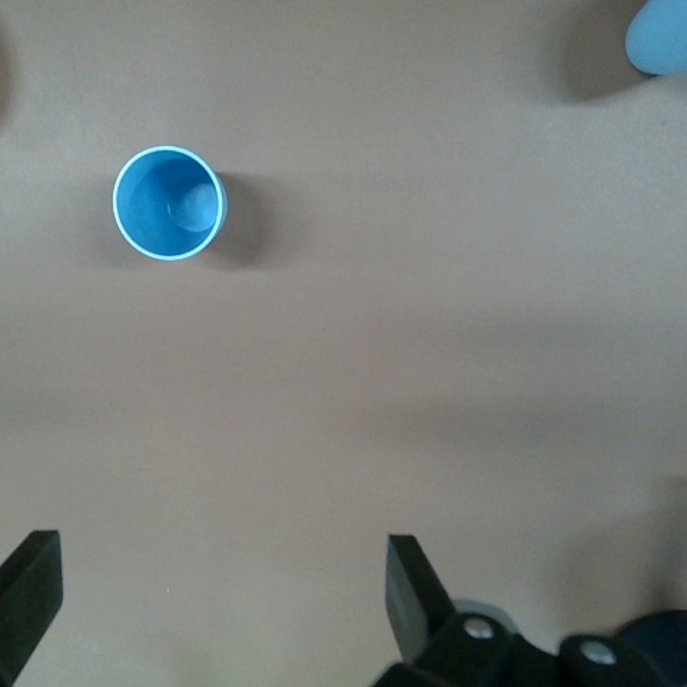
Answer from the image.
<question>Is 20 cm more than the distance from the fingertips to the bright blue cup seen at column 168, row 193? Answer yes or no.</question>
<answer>no</answer>
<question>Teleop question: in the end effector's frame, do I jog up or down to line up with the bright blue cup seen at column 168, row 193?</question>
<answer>up</answer>
